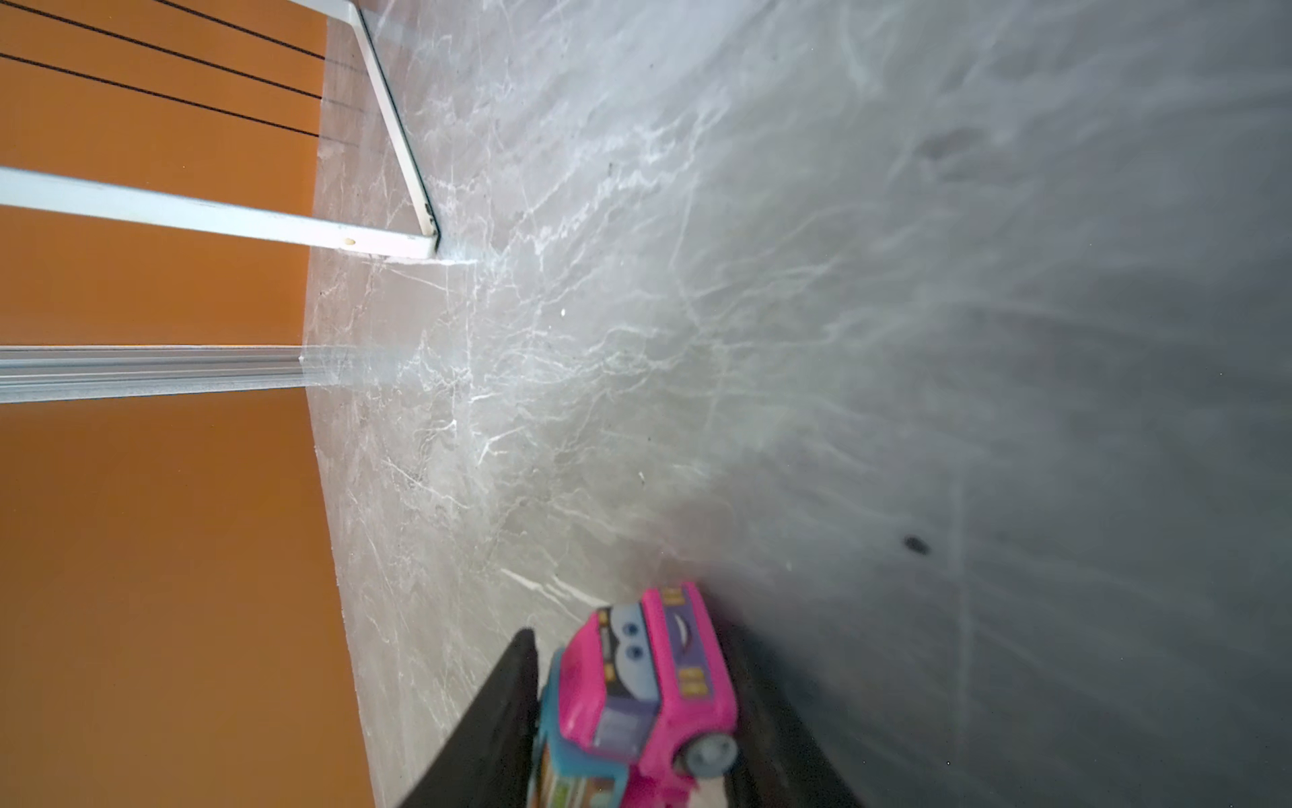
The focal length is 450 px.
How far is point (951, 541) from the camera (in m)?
0.065
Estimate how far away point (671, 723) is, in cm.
6.8
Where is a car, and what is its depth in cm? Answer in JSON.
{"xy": [639, 694], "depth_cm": 7.0}
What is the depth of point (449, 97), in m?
0.187
